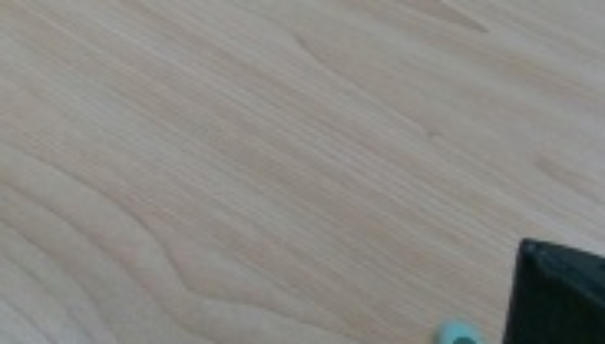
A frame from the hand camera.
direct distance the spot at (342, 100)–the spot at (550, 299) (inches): 6.3
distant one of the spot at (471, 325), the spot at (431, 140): spot at (431, 140)
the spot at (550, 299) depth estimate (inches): 3.8
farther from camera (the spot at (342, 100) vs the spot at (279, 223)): spot at (342, 100)
